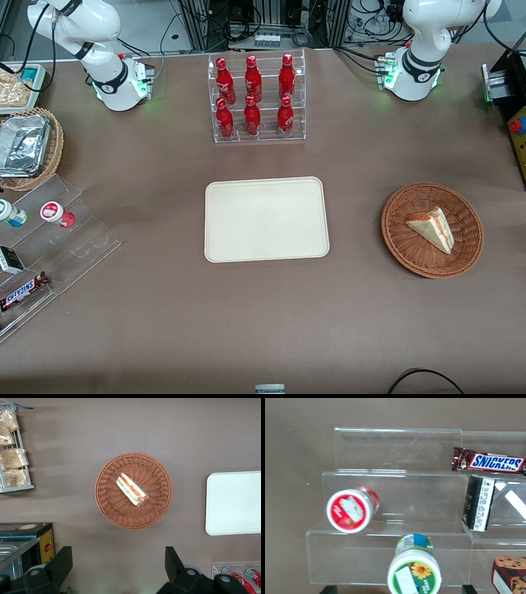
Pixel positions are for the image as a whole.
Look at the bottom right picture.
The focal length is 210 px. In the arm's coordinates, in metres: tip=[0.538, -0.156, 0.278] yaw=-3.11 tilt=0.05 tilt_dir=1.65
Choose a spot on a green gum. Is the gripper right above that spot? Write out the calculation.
Green gum: at (414, 575)
Spot straight below the gripper: (404, 555)
Offset right in the picture ≈ 0.009 m
Offset up in the picture ≈ -0.018 m
Picture right, in the arm's axes = (cos(yaw), sin(yaw)) = (cos(-3.11), sin(-3.11)) = (-1.000, -0.032)
Picture up, in the arm's axes = (-sin(yaw), cos(yaw)) = (0.032, -1.000)
Move = offset right · picture right + offset up · picture up = 0.009 · (-1.000, -0.032) + (-0.018) · (0.032, -1.000) = (-0.010, 0.018) m
Target = tip + move = (0.538, -0.156) + (-0.010, 0.018) = (0.528, -0.138) m
Length of the move = √((-0.010)² + 0.018²) = 0.021 m
Lined up (within 0.02 m)? 0.021 ≥ 0.02, so no
